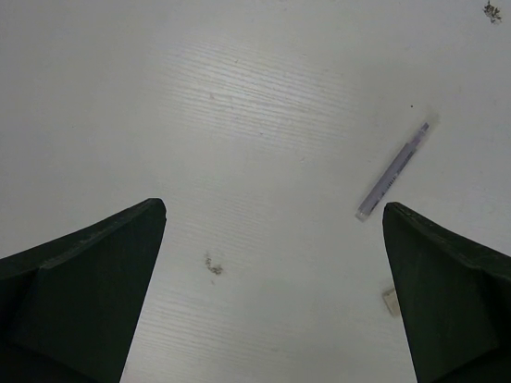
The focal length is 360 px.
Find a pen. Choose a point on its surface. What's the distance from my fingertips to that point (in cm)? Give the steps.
Where the fingertips would meet: at (271, 207), depth ≈ 14.9 cm
Pen: at (392, 171), depth ≈ 32.6 cm
Forward = object depth - fingertip depth = 32.6 - 14.9 = 17.7 cm
Right of the fingertips ≈ 10.3 cm
Down from the fingertips ≈ -1.2 cm
Total distance = √(forward² + right² + down²) = √(17.7² + 10.3² + (-1.2)²) = 20.5 cm
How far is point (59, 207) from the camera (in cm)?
33.1
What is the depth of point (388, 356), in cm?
31.7
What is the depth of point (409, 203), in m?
0.33
